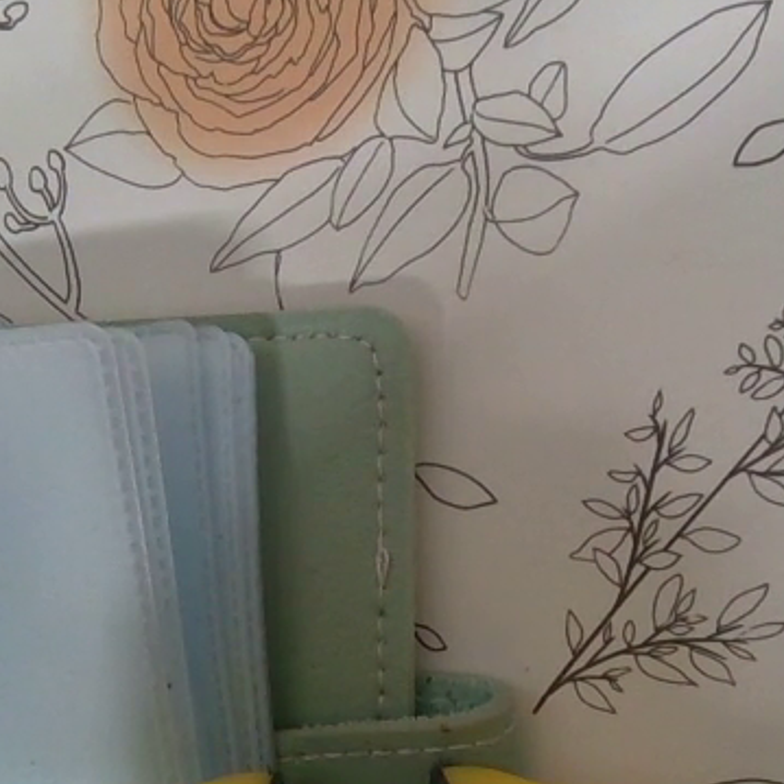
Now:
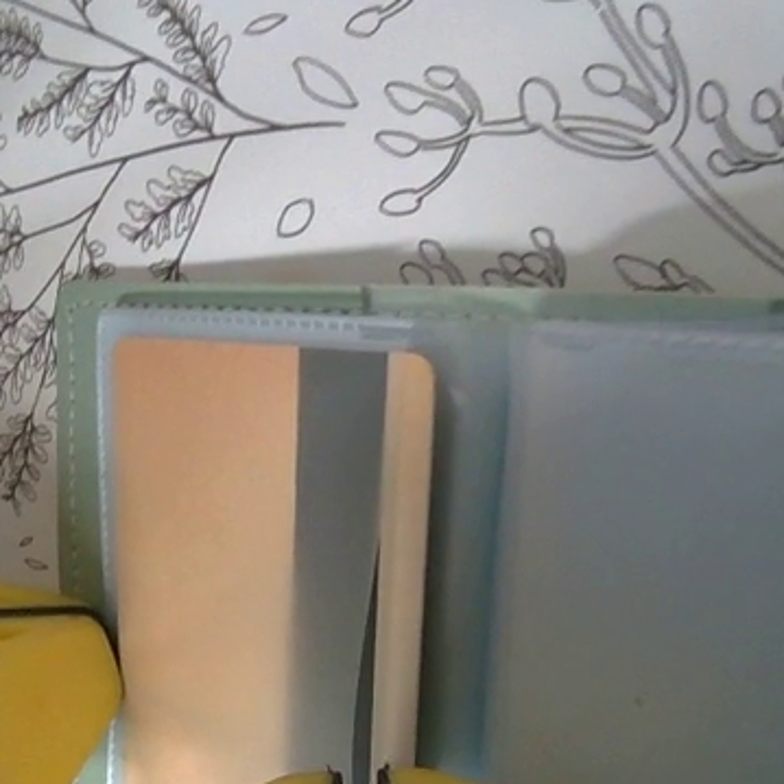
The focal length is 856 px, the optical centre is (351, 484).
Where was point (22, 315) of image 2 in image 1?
out of view
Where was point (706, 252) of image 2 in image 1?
[8, 294]
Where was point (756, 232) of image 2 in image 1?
[40, 278]
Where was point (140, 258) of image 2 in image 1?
out of view
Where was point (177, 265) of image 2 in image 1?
out of view
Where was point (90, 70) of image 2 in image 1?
out of view
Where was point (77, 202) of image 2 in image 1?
out of view
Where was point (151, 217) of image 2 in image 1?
out of view
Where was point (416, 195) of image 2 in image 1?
out of view
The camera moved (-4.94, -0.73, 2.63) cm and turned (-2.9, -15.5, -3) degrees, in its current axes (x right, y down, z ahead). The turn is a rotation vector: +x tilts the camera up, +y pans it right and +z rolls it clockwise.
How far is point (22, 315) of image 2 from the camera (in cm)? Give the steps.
Same point in image 1: out of view, so can't triangulate
Depth ≈ 14.4 cm
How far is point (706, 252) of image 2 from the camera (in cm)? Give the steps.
Same point in image 1: (8, 294)
Lens distortion: small
Corrected for the turn = (8, 294) rotated by (2.9, 15.5, 3) degrees = (264, 251)
Shift in x = 264 - 706 = -442 px
Pixels from centre = 264 - 351 = -87 px
Depth = (focal length · move right - pixels from centre · move ahead) / shift = (856 · (-4.94) - (-87) · 2.63) / (-442) = (-4228.64 - (-228.81)) / (-442) = -3999.83 / (-442) = 9.0 cm
